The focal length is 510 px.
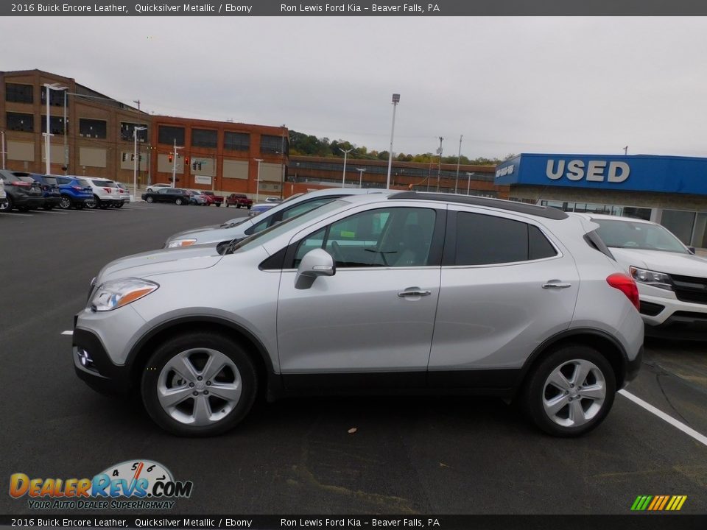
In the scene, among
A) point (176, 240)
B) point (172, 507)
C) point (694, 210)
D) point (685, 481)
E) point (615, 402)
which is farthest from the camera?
point (694, 210)

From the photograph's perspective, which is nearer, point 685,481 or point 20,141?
point 685,481

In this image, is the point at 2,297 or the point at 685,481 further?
the point at 2,297

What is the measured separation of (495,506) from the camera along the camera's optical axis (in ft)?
9.79

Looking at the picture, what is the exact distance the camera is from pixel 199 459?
3.29 metres

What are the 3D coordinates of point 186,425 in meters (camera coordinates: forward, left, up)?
(3.53, 1.15, -1.10)

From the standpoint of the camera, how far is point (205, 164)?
79.8 meters

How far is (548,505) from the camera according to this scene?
3.04m

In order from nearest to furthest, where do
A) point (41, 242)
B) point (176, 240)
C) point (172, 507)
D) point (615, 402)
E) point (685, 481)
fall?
point (172, 507)
point (685, 481)
point (615, 402)
point (176, 240)
point (41, 242)

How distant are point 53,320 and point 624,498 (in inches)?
243

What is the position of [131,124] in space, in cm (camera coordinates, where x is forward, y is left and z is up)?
(7631, 3311, 2103)

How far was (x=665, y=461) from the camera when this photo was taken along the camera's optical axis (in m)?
3.66

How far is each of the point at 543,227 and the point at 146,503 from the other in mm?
3300

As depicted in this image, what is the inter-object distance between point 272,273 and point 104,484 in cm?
162

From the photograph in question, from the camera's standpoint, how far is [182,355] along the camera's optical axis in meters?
3.45

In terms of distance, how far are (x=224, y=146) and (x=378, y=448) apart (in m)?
81.3

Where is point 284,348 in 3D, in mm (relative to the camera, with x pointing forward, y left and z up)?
(3498, 471, -571)

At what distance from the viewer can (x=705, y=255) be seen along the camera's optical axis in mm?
20000

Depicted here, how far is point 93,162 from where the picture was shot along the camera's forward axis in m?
75.4

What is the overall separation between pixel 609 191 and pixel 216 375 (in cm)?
2483

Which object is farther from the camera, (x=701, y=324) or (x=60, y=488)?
(x=701, y=324)

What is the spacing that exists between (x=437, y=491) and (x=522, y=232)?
1.98 m

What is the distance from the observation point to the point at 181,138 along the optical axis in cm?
7969
